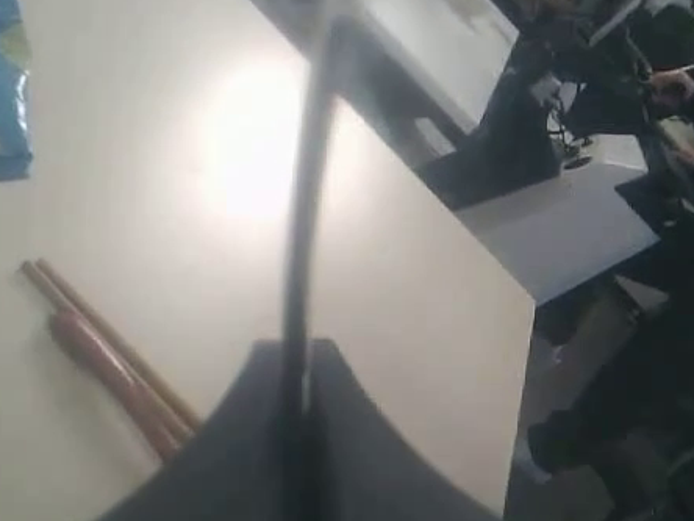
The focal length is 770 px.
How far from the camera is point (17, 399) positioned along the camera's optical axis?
332 millimetres

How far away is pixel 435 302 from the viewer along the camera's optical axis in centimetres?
70.7

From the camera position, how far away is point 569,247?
1938mm

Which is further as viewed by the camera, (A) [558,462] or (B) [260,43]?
(A) [558,462]

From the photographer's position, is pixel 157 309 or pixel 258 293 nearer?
pixel 157 309

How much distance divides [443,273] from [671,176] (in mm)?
1363

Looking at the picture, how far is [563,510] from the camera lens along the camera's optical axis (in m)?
2.121

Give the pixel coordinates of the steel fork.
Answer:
[310,163]

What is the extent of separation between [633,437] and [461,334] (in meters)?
1.583

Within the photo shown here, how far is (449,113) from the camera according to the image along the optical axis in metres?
1.254

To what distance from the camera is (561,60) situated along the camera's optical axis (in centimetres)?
175.5

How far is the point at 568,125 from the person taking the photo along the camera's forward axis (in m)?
2.140

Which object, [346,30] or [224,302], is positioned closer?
[224,302]

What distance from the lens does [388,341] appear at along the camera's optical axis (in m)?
0.599

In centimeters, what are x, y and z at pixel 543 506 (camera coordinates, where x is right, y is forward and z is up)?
(50.7, 210.6, -63.4)

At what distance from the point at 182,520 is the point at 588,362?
2.326m

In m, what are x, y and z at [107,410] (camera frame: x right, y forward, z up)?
(-0.113, 0.362, -0.070)

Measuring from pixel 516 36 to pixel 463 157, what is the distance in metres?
0.486
